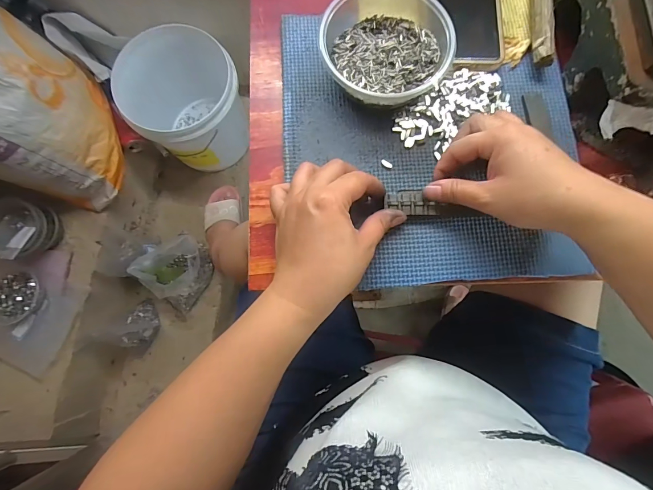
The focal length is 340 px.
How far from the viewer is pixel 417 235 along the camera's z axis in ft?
1.003

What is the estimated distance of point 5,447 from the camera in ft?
2.351

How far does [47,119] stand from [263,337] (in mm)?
713

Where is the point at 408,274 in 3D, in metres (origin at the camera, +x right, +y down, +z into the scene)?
(0.071, 0.026, 0.300)

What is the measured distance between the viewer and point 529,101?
1.088 ft

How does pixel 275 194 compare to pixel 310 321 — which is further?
pixel 275 194

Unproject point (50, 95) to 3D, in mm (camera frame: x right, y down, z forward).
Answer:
(-521, -283, 649)

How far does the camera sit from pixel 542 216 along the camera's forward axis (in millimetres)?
236

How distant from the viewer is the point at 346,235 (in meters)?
0.246

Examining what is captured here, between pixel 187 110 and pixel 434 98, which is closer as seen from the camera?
pixel 434 98

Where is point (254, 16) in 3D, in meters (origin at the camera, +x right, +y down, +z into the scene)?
(-0.076, -0.241, 0.363)

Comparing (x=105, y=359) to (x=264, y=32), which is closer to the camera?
(x=264, y=32)

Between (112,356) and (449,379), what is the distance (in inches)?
36.44

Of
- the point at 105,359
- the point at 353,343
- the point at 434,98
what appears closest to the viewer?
the point at 434,98

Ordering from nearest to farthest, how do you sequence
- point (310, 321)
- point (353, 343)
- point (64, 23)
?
point (310, 321), point (353, 343), point (64, 23)

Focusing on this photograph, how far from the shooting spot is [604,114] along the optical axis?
1.017 ft

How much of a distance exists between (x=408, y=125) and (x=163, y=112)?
0.896 metres

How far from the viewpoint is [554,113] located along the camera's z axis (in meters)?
0.332

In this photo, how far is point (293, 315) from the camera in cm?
24.2

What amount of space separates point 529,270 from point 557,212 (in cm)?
8.7

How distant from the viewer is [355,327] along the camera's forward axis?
0.494 meters

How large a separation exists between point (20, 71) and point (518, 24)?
0.780m

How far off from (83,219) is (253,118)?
729mm
